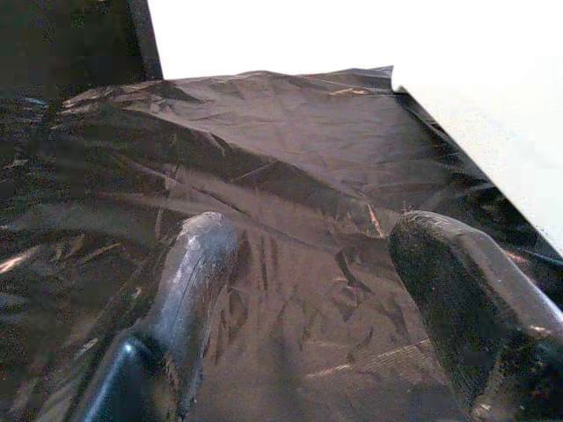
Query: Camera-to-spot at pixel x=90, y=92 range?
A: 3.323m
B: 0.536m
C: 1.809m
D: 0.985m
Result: B
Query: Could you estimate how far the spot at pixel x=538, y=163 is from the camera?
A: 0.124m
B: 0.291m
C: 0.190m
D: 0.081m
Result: B
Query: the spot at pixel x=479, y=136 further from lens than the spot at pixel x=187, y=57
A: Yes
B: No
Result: B
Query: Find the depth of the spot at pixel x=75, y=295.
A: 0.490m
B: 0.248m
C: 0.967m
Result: B
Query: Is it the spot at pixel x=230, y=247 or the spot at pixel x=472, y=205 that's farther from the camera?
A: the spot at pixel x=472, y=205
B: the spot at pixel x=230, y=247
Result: A
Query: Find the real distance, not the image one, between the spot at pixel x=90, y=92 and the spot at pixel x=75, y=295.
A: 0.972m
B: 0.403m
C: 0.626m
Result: B
